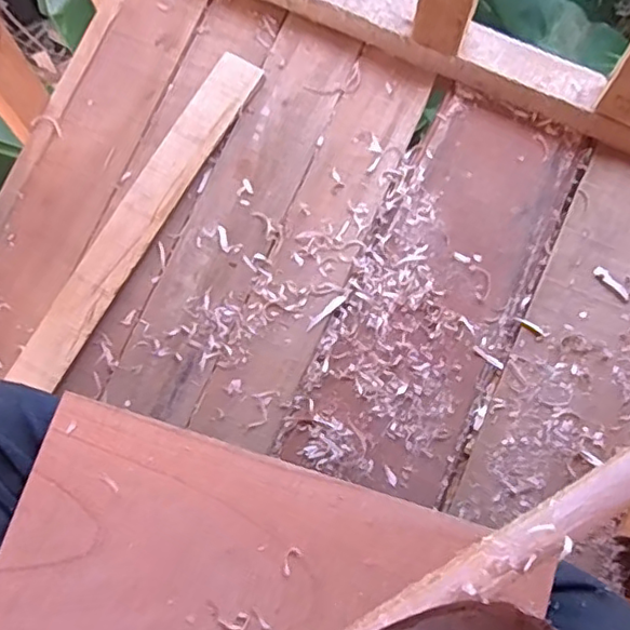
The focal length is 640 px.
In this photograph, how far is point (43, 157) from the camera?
0.711 meters

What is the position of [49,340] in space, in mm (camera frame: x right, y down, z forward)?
(-264, 28, 649)

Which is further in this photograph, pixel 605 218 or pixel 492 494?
pixel 605 218

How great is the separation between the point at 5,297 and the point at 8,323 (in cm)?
2.8

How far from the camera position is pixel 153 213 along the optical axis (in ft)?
2.230

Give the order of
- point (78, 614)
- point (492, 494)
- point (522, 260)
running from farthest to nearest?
point (522, 260)
point (492, 494)
point (78, 614)

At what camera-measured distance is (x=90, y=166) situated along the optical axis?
0.713m

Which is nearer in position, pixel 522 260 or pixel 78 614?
pixel 78 614

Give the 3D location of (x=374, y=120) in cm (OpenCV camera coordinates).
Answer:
(6.4, -20.6, 71.9)

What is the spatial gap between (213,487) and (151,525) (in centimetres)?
4.3

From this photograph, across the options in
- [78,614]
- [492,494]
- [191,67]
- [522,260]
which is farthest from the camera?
[191,67]

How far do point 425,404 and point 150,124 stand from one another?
419 mm

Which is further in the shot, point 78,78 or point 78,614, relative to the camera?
point 78,78

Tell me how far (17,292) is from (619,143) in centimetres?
64.5

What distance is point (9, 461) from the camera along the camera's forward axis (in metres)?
0.409

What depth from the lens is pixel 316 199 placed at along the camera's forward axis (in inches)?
27.46

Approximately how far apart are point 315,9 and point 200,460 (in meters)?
0.540

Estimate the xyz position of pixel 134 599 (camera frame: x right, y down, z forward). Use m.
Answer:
(-0.108, 0.169, 0.370)

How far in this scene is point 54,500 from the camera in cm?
38.5

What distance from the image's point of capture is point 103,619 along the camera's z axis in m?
0.365

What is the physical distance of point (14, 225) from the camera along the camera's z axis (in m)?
0.696

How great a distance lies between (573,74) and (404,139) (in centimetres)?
18.2

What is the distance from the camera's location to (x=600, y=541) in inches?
23.12
